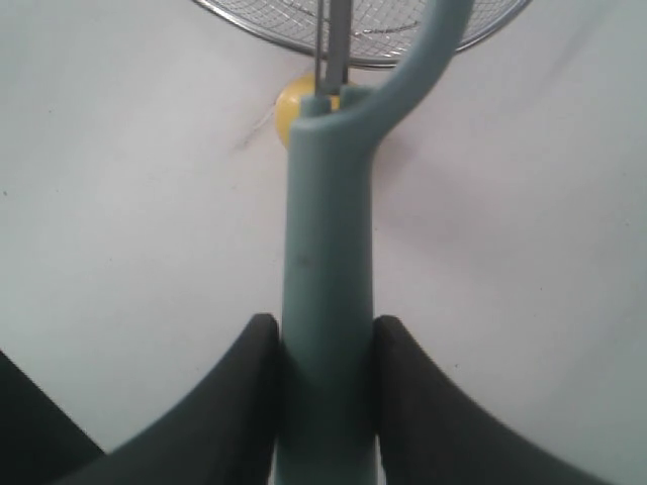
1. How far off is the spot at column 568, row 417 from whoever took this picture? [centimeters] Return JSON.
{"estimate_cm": 30.7}
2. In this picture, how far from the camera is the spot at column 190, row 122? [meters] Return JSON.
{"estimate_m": 0.351}
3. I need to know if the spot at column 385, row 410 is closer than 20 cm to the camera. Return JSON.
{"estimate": true}
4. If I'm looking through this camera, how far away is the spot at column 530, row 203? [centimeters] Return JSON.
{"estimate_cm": 32.1}
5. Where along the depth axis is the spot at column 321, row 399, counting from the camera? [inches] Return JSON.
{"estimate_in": 4.0}
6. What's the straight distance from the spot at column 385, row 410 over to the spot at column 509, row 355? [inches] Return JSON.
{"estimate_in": 9.6}
